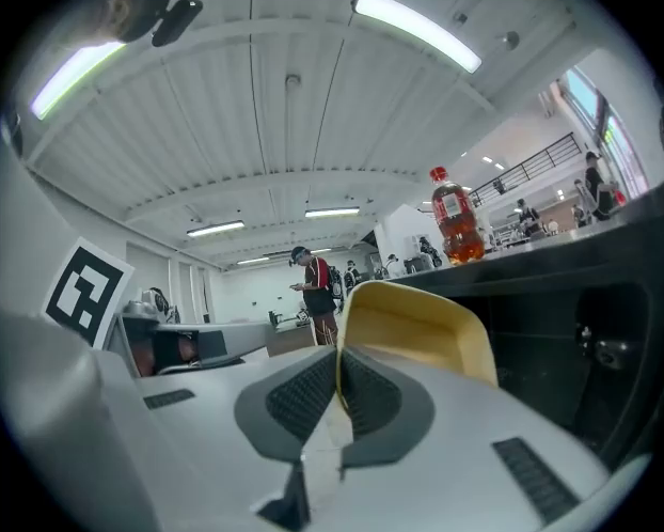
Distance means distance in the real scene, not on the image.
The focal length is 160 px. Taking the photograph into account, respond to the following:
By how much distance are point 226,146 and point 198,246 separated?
118.43 inches

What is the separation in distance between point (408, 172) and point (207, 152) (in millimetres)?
3267

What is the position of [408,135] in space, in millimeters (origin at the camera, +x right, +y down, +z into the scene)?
(1070, -1860, 1780)

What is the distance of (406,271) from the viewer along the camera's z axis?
372.8cm

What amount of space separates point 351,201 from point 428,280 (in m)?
3.641

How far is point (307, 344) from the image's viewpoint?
140.0cm

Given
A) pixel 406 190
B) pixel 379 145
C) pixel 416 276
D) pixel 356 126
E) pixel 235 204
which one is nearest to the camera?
pixel 416 276

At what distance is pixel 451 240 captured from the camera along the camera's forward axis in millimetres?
201

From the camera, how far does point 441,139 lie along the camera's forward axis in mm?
1833

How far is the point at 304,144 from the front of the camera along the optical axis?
1.765m

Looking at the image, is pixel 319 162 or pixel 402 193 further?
pixel 402 193

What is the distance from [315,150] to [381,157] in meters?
1.083

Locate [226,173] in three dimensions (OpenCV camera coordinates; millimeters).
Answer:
(-1478, -1287, 1857)

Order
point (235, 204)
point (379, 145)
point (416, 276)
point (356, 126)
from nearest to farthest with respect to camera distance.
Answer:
point (416, 276)
point (356, 126)
point (379, 145)
point (235, 204)

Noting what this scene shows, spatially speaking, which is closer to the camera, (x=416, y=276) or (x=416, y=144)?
(x=416, y=276)

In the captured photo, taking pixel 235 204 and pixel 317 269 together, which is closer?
pixel 317 269

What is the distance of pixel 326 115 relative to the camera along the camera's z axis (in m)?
1.402

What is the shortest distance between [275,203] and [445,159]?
10.439 ft

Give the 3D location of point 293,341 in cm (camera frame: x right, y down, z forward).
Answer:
(-35.8, 68.7, 138.0)

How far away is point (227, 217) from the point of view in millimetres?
2912

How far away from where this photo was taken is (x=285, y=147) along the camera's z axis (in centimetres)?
174.8

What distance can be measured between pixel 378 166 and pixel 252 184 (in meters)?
2.043

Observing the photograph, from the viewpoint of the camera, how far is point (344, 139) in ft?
5.862
